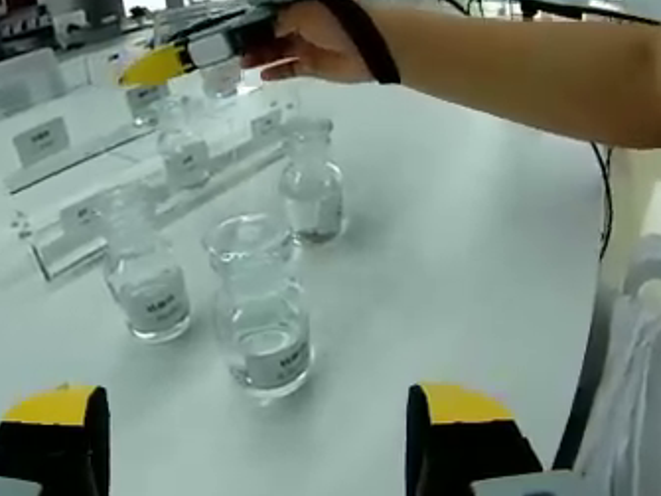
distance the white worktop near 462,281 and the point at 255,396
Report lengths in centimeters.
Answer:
15.4
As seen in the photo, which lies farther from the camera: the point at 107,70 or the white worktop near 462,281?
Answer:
point at 107,70
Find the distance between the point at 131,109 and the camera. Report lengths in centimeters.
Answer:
34.9
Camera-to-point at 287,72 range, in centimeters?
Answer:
35.6
